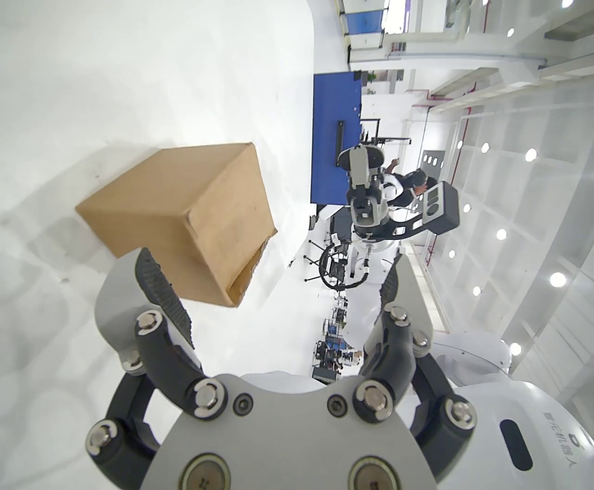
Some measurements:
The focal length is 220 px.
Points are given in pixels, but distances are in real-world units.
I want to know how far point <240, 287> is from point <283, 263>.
38.1cm.

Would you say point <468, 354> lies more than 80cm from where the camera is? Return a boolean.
False

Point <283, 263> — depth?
53.7cm.

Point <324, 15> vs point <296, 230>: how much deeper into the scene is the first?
247.4cm.

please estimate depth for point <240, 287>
15.7cm.

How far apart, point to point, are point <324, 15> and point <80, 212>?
463.7cm.

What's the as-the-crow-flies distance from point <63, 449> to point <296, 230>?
55.2cm.

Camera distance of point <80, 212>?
12.0cm.

